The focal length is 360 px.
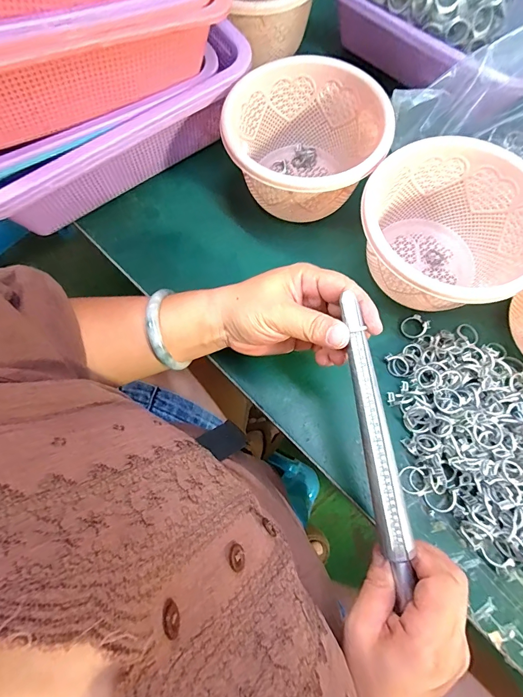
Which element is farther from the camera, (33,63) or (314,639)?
(33,63)

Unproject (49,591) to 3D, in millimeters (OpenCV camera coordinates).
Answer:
(-70, 81, 118)

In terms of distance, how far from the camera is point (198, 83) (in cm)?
32.6

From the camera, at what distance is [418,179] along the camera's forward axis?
1.094 ft

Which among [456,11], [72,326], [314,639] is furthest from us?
[456,11]

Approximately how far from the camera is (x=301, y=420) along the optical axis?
12.73 inches

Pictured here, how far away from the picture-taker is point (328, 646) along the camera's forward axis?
0.20 m

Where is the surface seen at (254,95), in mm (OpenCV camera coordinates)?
(-6, -245, 347)

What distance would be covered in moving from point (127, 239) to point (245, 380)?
0.20 m

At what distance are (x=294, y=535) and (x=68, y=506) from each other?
20.3 cm

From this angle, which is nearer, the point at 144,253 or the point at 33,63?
the point at 33,63

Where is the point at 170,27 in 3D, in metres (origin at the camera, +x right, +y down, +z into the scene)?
(-0.069, -0.243, 0.270)

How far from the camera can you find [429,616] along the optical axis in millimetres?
213

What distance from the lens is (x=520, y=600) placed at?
0.905ft

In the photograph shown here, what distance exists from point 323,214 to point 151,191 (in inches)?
7.66

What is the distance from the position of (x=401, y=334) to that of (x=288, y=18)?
0.36 m

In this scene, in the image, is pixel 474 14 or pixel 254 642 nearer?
pixel 254 642

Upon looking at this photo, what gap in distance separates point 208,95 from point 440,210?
0.25 m

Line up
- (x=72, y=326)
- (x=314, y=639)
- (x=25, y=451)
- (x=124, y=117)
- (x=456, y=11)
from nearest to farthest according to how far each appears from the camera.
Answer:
(x=25, y=451), (x=314, y=639), (x=72, y=326), (x=124, y=117), (x=456, y=11)

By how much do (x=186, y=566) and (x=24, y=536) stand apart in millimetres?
69

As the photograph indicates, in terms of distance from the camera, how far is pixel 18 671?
118 millimetres

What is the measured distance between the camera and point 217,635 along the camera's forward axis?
0.16 meters

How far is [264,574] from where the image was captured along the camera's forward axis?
0.627 feet
